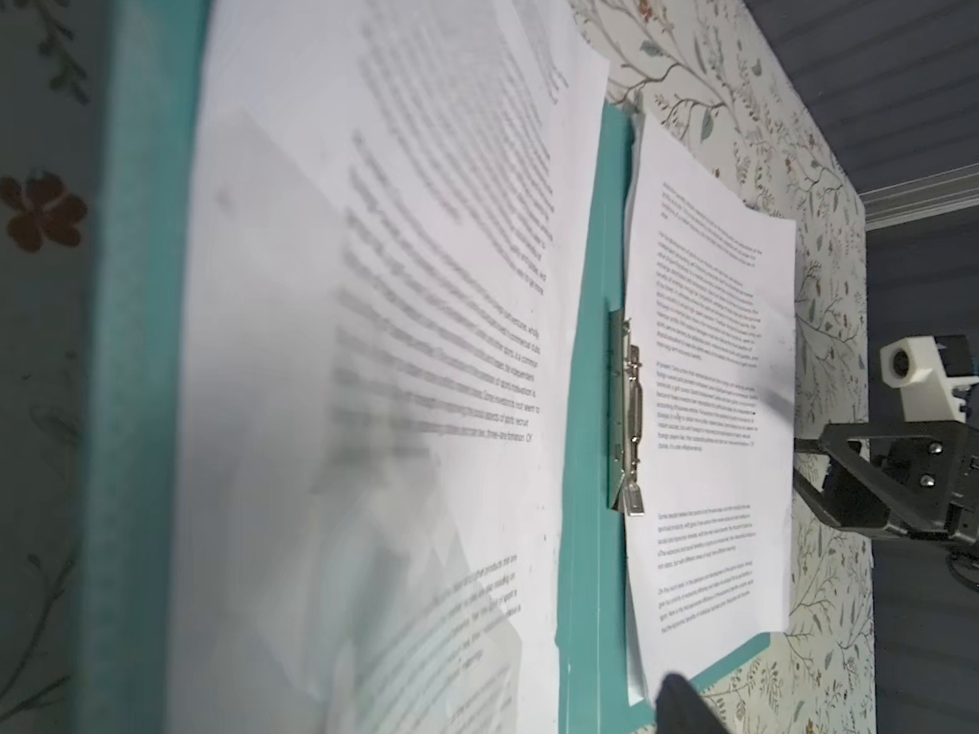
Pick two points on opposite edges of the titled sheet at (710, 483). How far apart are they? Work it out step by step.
Physical span ≈ 30.4 cm
Opposite edges: (710, 173), (710, 665)
Apparent span = 665 − 173 = 492 px
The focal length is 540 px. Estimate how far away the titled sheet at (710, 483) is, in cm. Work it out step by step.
Distance = focal length × physical span / apparent span = 540 × 30.4 / 492 = 33.4 cm
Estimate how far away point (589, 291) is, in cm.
25.8
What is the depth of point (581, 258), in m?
0.255
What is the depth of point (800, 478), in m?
0.429
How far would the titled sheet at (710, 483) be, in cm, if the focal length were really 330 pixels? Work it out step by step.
Distance = focal length × physical span / apparent span = 330 × 30.4 / 492 = 20.4 cm
